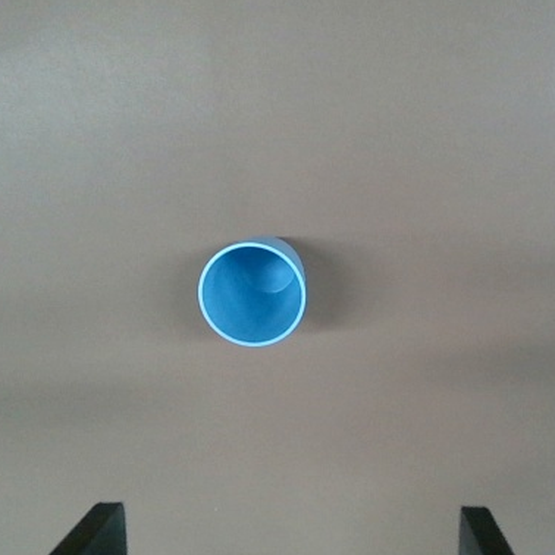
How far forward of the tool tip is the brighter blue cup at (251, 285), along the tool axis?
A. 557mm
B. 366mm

B.

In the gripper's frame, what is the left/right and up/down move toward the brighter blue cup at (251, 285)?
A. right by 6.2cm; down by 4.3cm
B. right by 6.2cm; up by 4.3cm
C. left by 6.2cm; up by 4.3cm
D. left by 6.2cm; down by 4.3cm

C.

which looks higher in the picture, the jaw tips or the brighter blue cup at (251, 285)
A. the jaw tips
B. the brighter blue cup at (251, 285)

B.

